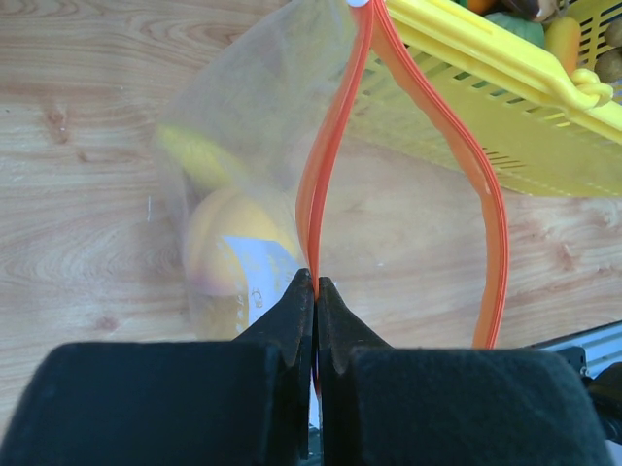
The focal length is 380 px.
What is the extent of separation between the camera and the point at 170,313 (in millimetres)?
341

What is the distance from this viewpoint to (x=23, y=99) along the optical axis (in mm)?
300

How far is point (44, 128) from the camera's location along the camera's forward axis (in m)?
0.305

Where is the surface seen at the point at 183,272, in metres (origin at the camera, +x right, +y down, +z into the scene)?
(-0.122, 0.033, 0.346)

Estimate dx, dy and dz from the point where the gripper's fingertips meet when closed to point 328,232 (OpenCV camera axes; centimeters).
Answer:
(1.2, -2.3, 25.5)

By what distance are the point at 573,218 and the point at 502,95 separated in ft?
1.457

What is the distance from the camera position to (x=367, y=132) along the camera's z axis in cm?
38.9

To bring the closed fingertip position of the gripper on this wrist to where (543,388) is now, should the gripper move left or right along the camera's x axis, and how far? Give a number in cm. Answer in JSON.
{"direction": "right", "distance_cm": 2.0}

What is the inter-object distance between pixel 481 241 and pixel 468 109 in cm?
27.3

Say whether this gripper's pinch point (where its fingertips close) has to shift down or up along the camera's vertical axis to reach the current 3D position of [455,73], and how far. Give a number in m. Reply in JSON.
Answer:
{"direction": "up", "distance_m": 0.110}

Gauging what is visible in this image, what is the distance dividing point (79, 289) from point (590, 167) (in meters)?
0.450

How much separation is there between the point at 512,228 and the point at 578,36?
9.30 inches

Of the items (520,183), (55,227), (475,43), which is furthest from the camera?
(520,183)

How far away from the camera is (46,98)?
306mm

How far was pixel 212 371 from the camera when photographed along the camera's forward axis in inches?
1.30

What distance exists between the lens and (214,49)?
35.9cm

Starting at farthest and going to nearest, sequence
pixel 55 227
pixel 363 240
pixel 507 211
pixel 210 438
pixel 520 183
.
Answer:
1. pixel 507 211
2. pixel 520 183
3. pixel 363 240
4. pixel 55 227
5. pixel 210 438

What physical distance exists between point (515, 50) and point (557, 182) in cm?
28.1

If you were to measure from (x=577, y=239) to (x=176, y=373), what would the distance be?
674 millimetres

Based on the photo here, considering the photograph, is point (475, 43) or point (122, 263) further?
point (122, 263)

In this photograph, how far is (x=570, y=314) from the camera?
56.2 centimetres

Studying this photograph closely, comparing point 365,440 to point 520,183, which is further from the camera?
point 520,183

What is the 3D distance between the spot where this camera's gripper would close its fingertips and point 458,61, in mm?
133

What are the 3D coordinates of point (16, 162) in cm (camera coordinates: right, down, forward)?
(-23.9, -5.9, 29.8)

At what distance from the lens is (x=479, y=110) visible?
255mm

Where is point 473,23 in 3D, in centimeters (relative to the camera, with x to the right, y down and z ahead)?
(7.0, -9.4, 16.7)

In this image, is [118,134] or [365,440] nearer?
[365,440]
